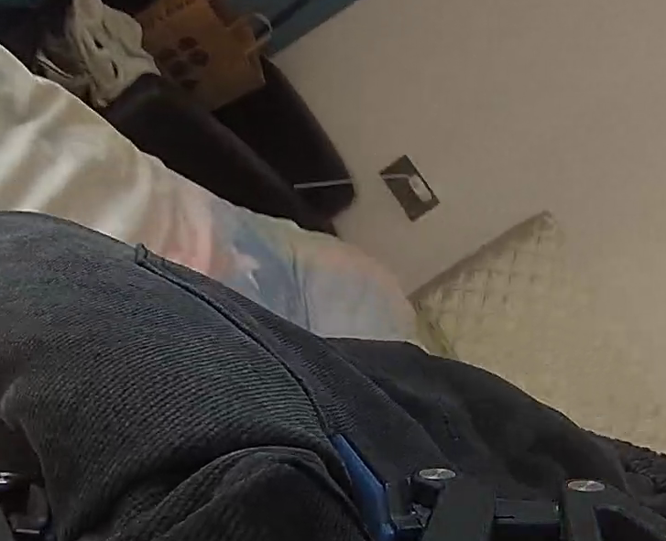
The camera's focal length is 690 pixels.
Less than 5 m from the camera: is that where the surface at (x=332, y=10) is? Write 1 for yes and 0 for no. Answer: 1
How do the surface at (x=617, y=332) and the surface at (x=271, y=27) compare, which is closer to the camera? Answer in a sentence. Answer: The surface at (x=617, y=332) is the nearer one.
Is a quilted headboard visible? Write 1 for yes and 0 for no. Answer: 1
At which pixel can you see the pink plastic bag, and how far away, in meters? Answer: I'd need a view that shows the pink plastic bag, and this one doesn't.
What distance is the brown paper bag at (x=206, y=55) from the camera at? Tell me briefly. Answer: Depth: 1.55 m.
